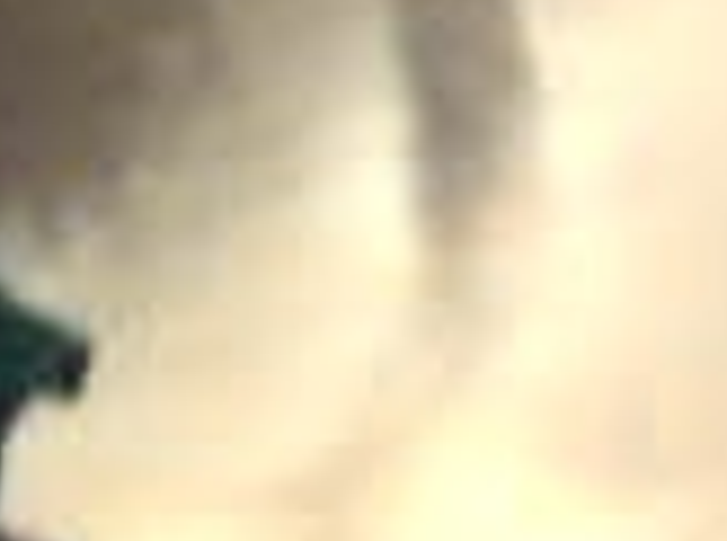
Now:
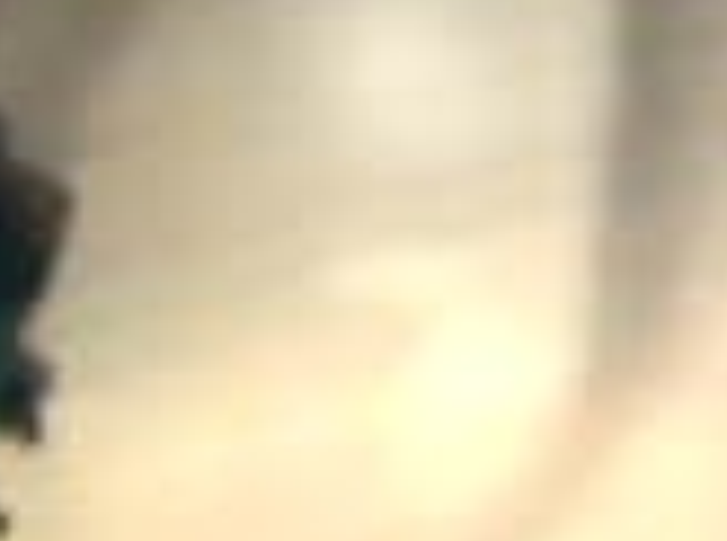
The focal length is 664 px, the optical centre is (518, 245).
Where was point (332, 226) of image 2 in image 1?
[130, 338]
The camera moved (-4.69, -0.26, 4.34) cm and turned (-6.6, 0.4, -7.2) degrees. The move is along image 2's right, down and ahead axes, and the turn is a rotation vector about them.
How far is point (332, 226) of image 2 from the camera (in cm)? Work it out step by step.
Same point in image 1: (130, 338)
Lens distortion: too large to triangulate
Depth by eye ≈ 5.0 cm
